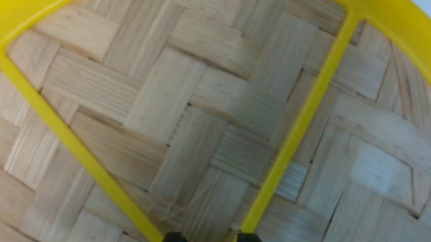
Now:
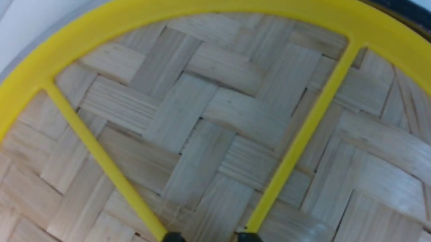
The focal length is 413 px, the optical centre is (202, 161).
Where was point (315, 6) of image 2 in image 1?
out of view
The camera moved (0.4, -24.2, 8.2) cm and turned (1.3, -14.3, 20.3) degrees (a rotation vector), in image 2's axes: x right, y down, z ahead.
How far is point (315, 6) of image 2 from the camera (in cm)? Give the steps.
In image 1: out of view, so can't triangulate
Estimated depth ≈ 13.6 cm
